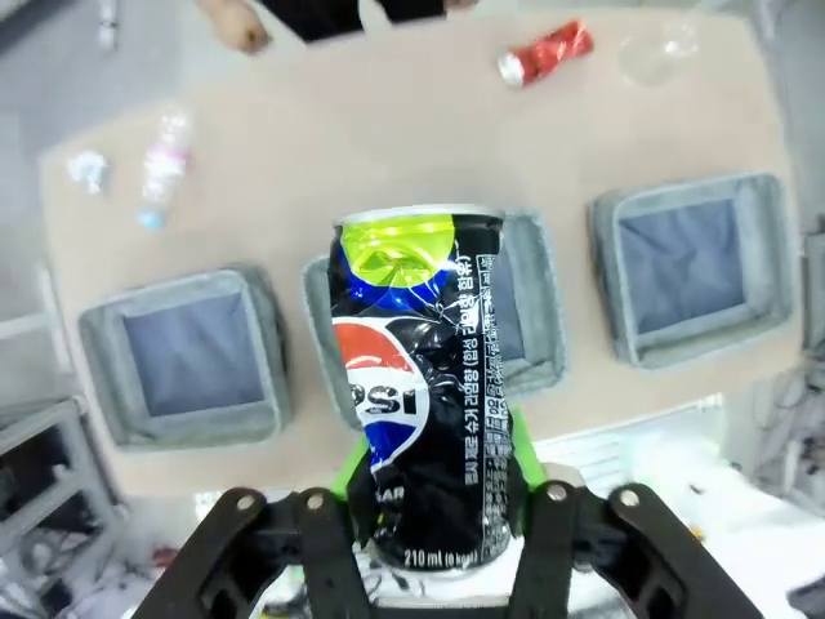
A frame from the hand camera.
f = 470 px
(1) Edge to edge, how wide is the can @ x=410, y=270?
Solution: 0.04 m.
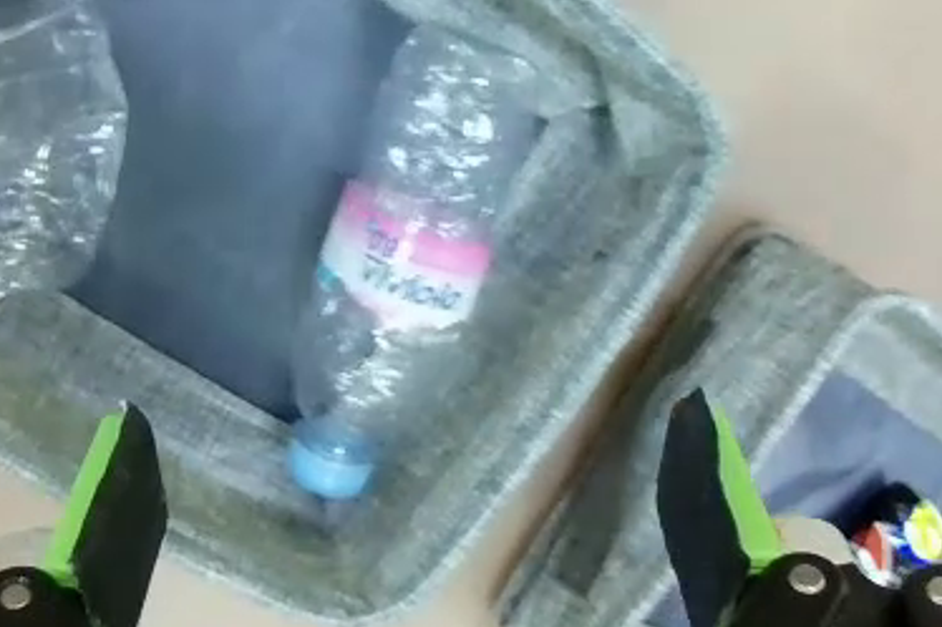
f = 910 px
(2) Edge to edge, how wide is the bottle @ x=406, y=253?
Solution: 0.05 m.
